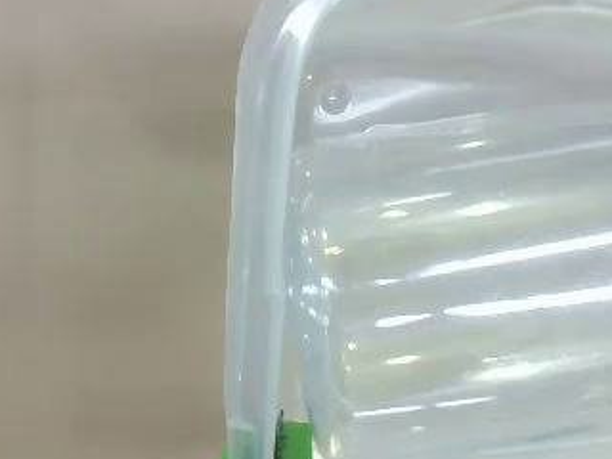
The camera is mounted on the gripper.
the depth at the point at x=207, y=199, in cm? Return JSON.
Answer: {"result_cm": 36.7}
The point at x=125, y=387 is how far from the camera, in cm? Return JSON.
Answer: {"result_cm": 37.6}
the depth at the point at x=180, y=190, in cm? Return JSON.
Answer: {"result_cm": 36.3}
